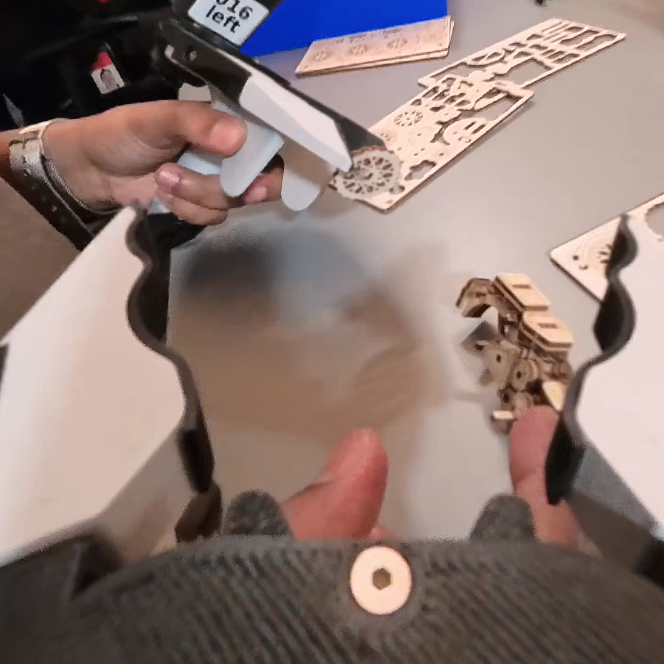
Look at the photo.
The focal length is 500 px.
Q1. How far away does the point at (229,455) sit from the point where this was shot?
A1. roughly 23.7 centimetres

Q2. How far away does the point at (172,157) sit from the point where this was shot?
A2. roughly 28.3 centimetres

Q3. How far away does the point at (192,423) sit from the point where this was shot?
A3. roughly 7.7 centimetres

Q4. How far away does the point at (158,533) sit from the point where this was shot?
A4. roughly 7.6 centimetres

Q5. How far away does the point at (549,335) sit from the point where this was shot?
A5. roughly 18.1 centimetres

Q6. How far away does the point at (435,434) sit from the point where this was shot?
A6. roughly 21.2 centimetres

